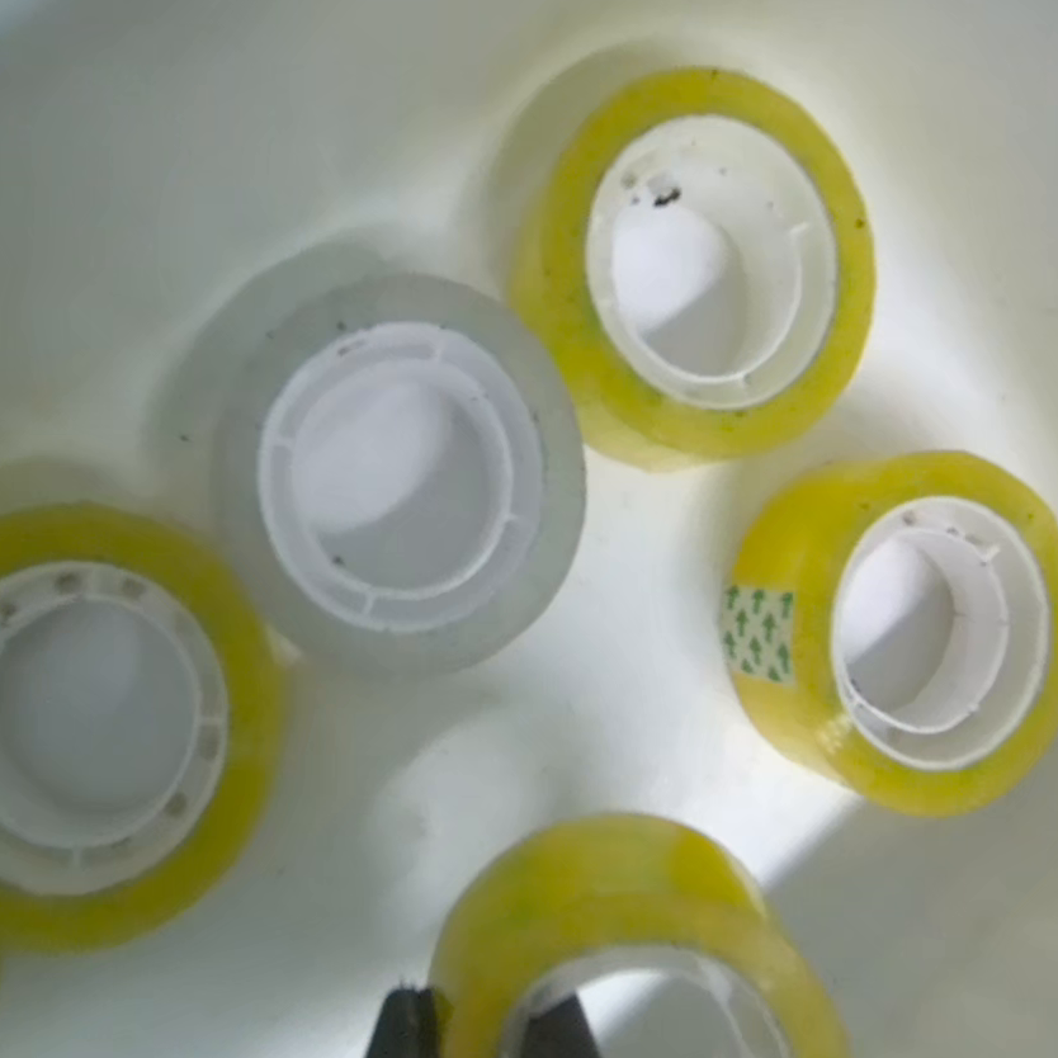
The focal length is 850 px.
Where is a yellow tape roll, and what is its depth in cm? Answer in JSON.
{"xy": [702, 174], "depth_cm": 12.1}
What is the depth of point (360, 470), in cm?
12.2
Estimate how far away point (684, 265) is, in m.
0.127
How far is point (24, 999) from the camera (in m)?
0.115
